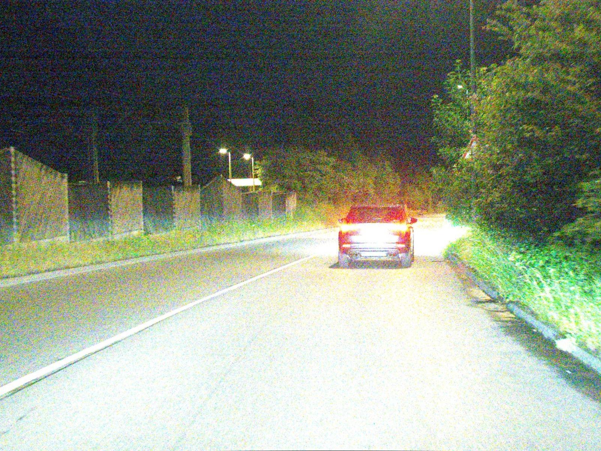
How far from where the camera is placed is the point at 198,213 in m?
46.0

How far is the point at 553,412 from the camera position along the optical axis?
9.57 m

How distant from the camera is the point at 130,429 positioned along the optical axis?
870 cm

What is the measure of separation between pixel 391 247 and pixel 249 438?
21917 mm

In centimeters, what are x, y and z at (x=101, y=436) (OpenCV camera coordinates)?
(-130, 136, 841)

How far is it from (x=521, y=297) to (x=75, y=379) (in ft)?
31.4

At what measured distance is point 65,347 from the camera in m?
13.7

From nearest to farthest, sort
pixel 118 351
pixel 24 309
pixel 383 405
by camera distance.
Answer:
pixel 383 405 → pixel 118 351 → pixel 24 309

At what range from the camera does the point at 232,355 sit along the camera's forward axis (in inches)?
513

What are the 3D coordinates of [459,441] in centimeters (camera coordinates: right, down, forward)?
(106, 143, 854)

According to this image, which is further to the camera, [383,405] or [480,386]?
[480,386]

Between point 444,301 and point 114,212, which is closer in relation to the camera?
point 444,301

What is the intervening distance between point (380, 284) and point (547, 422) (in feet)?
51.9

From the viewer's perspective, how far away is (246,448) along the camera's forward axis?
26.5 feet

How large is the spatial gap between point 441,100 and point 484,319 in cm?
3007

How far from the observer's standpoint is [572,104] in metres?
14.4

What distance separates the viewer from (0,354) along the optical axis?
42.8ft

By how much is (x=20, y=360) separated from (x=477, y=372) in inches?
173

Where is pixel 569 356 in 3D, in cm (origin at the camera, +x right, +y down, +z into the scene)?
(277, 134, 1322)

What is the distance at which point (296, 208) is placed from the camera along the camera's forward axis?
68006mm

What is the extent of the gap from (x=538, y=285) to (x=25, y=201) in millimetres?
14322

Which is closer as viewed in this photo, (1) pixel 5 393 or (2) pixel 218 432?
(2) pixel 218 432

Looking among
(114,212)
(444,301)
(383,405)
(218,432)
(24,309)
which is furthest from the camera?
(114,212)
